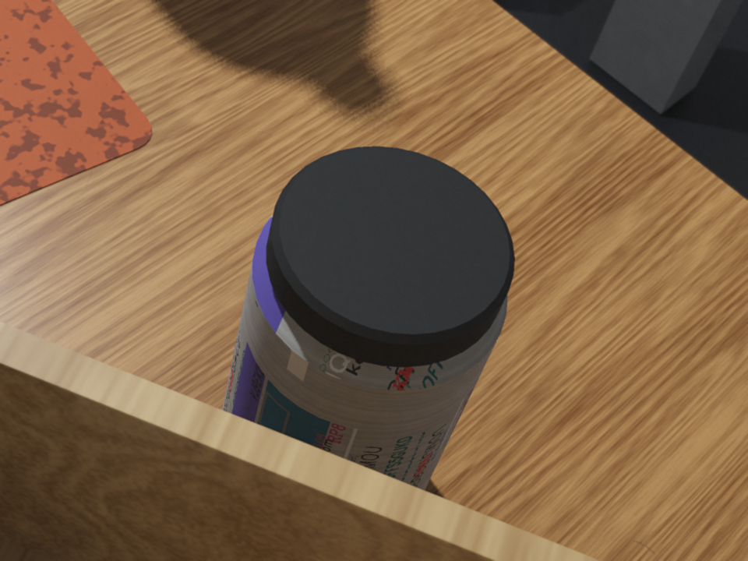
[request] Distance from camera: which is greater, pixel 303,365 or pixel 403,545?
[reply] Pixel 303,365 is deeper.
[request] What's the camera depth reading for pixel 453,228? In centimetres, please.
[reply] Roughly 37.1 cm from the viewpoint.
[request] how far apart pixel 354,401 and the jar @ 372,308
In centimetres, please.
[reply] Approximately 3.1 cm.
[request] Say the depth of pixel 373,332. In centimetres, please.
[reply] It's 34.6 cm away.
[request] From where this photo was taken, how far away is the jar @ 372,308? In centimetres, please.
[reply] The jar @ 372,308 sits about 35.0 cm away.
